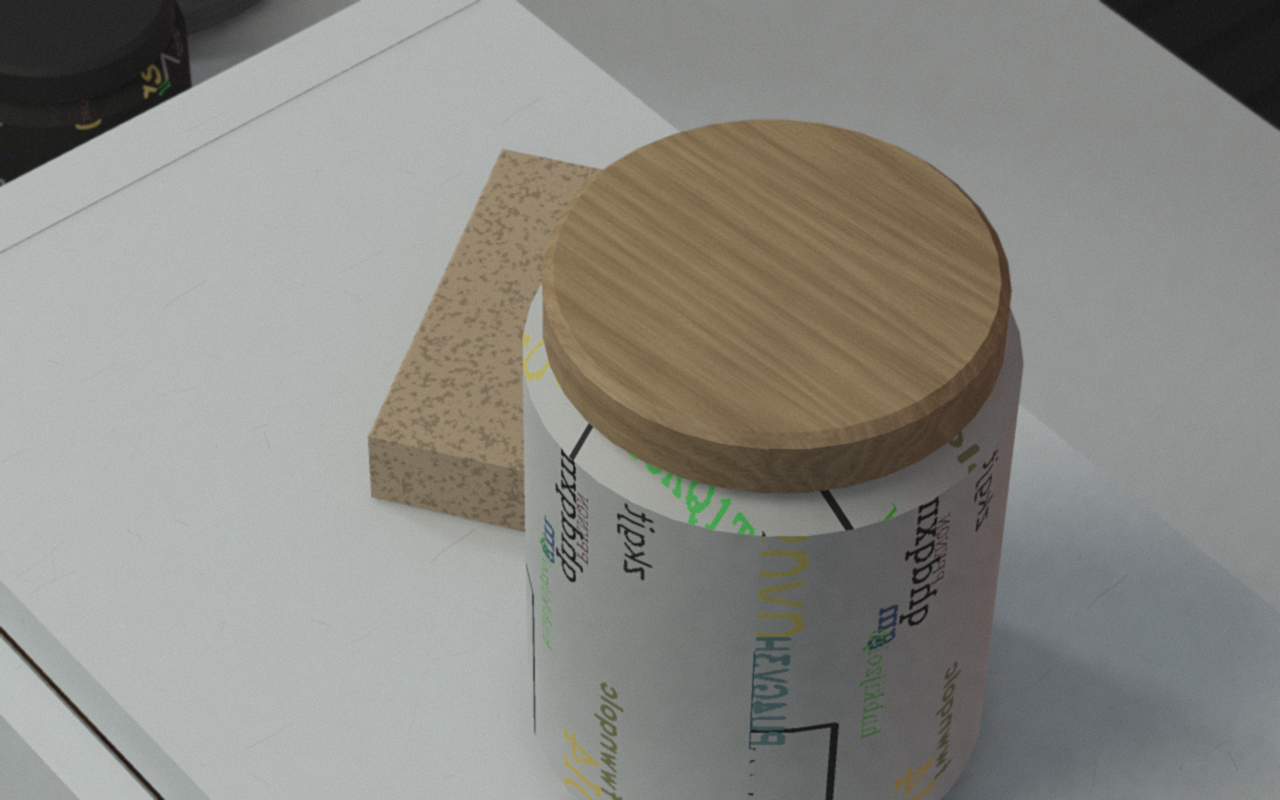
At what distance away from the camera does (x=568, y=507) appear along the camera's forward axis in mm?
678

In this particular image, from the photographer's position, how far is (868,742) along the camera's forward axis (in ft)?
2.306

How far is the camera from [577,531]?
2.229ft

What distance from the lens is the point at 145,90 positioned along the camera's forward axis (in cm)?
120.7

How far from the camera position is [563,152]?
2.856 feet

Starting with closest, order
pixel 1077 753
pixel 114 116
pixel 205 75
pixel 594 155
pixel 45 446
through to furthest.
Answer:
pixel 1077 753
pixel 45 446
pixel 594 155
pixel 114 116
pixel 205 75

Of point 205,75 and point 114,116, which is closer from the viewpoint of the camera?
point 114,116

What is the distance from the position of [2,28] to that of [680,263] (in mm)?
572

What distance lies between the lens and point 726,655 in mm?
680

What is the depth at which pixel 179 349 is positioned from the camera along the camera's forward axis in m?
0.826

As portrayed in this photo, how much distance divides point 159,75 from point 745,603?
58.5cm

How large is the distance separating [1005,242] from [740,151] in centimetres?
64.6

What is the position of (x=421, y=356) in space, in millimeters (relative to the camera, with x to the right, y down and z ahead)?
(-45, -9, 797)

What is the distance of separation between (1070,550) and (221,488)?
176 millimetres

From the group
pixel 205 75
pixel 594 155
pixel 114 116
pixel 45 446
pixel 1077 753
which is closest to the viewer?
pixel 1077 753

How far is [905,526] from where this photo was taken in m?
0.663

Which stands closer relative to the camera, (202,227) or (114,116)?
(202,227)

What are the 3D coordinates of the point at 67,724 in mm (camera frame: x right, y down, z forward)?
(-116, 66, 779)

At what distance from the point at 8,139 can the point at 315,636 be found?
0.470 meters

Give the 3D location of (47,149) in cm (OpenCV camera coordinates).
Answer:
(-18.6, -7.9, 120.4)

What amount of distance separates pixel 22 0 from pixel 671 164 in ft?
1.840

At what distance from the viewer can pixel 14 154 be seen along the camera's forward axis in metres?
1.207
